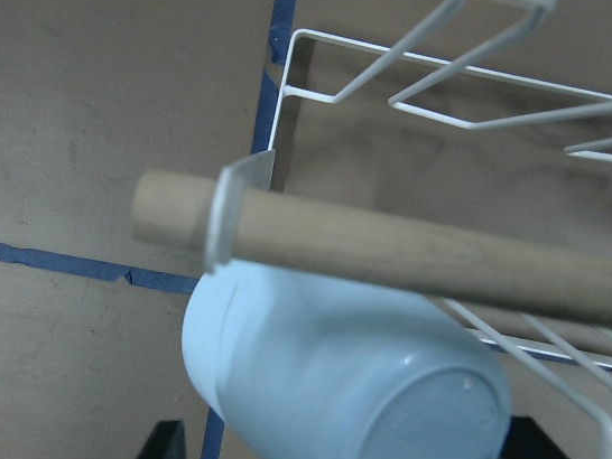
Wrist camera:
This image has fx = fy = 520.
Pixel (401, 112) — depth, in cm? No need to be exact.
25 centimeters
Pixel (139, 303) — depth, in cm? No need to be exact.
28 centimeters
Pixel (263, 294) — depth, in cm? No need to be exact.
16 centimeters
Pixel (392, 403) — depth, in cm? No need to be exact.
11 centimeters
